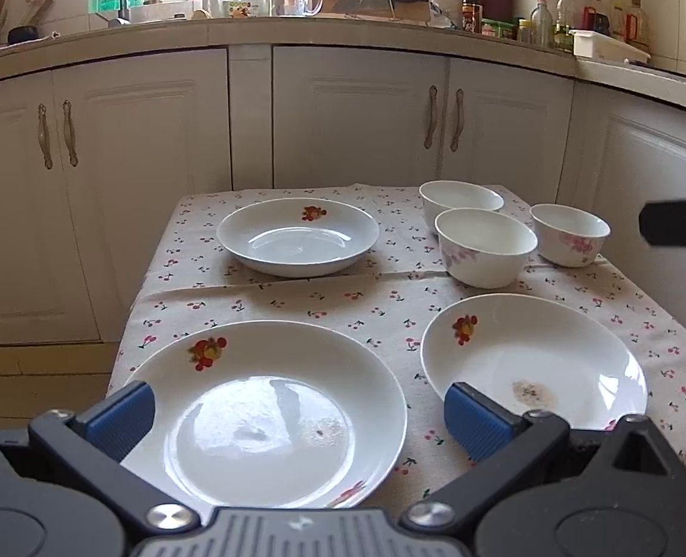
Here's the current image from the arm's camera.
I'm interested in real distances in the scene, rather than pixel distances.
spatial distance the spot at (458, 345) to the spot at (395, 419): 11.4 cm
camera-to-spot at (458, 345) distance: 34.5 cm
Euclidean distance the spot at (510, 147) to the spot at (19, 120): 111.0 cm
lens-to-spot at (91, 148) distance: 78.1 cm
distance camera to the spot at (19, 120): 70.2 cm
